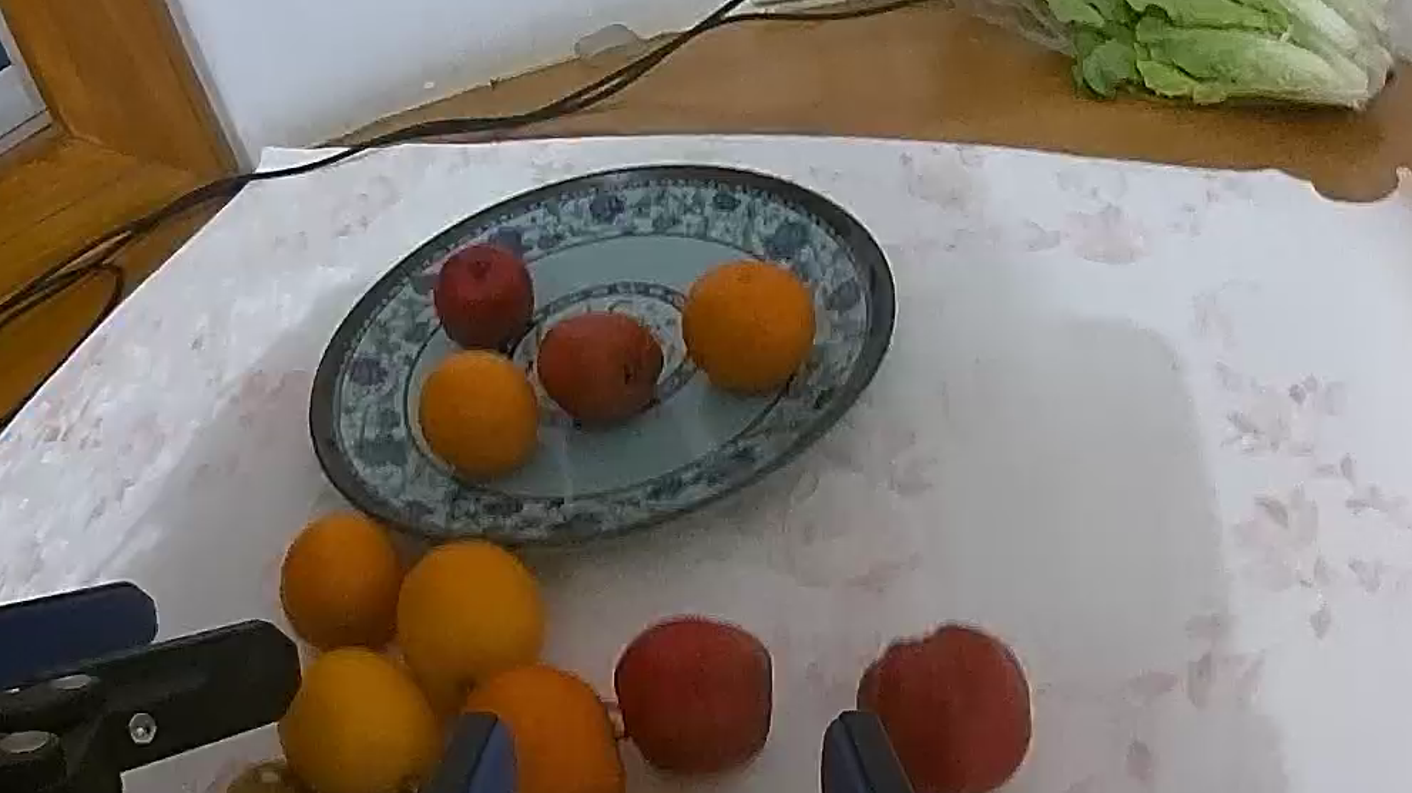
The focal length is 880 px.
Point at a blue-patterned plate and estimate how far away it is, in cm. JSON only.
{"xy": [620, 237], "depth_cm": 30.2}
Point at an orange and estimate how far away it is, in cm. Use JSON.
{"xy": [566, 745], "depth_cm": 15.1}
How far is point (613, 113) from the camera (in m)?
0.409
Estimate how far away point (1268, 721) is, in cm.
15.0
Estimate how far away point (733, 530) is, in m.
0.213
